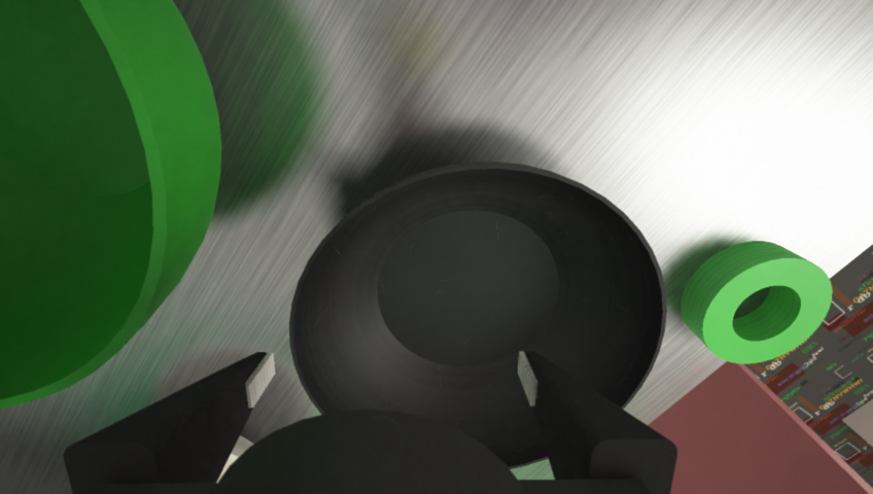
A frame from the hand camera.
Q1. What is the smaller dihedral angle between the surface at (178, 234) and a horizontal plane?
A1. 89 deg

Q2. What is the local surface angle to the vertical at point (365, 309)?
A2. 52 deg

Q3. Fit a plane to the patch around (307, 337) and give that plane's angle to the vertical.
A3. 21 deg

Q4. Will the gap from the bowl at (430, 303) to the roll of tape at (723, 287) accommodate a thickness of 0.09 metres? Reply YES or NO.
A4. NO

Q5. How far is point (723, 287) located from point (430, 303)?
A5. 0.14 metres

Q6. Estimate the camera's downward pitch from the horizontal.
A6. 65 deg

